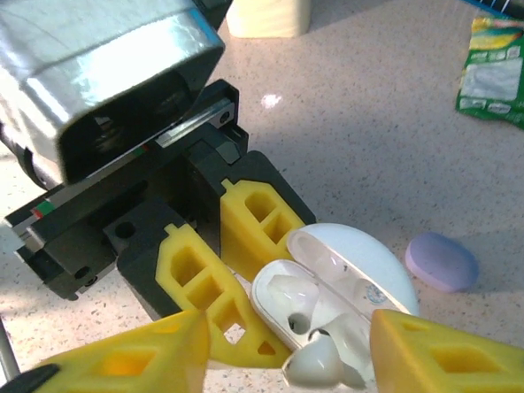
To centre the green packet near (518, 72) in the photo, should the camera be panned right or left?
right
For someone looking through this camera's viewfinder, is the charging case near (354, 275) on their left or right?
right
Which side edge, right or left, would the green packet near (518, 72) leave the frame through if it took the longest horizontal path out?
left
